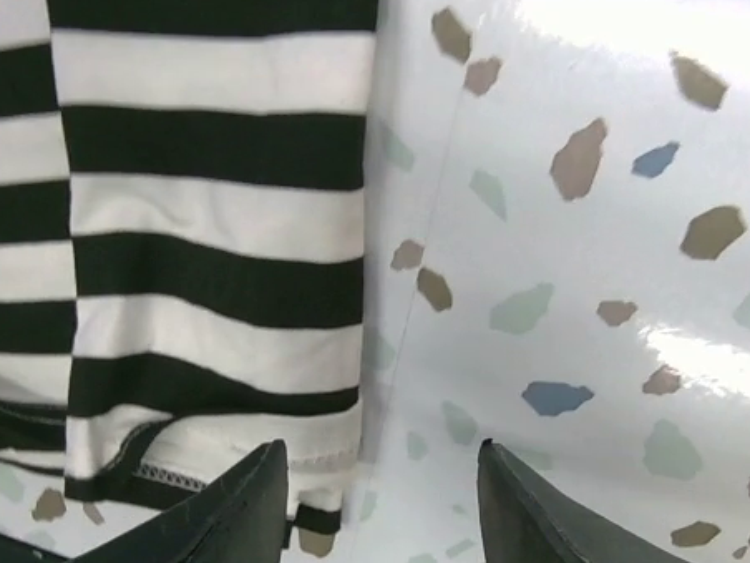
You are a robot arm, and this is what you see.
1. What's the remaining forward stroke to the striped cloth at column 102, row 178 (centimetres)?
Depth-wise, along the approach, the striped cloth at column 102, row 178 lies in front of the fingers by 8.6 centimetres.
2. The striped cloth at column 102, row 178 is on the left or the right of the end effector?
With respect to the fingers, the striped cloth at column 102, row 178 is located on the left.
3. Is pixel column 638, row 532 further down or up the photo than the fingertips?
Pixel column 638, row 532 is further down in the photo.
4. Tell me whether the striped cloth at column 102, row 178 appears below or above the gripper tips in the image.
In the image, the striped cloth at column 102, row 178 is above the gripper tips.
